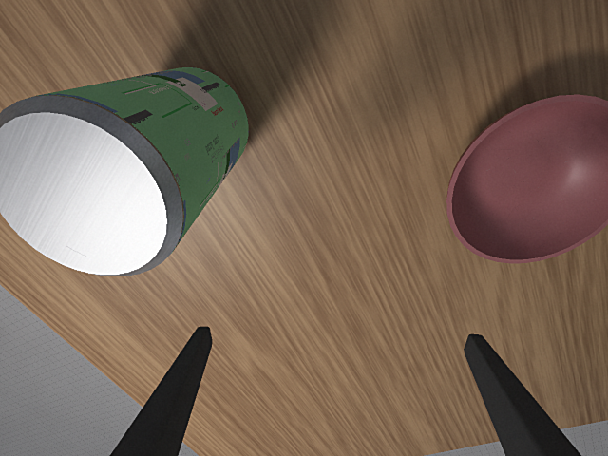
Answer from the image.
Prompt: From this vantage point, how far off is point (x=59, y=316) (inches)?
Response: Roughly 12.2 in.

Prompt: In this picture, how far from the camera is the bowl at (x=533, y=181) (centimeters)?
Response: 21.9 cm.

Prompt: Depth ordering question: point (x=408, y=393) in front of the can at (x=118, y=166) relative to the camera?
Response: no

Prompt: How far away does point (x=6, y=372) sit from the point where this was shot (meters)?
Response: Around 1.412 m.

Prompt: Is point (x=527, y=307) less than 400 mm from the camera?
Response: yes

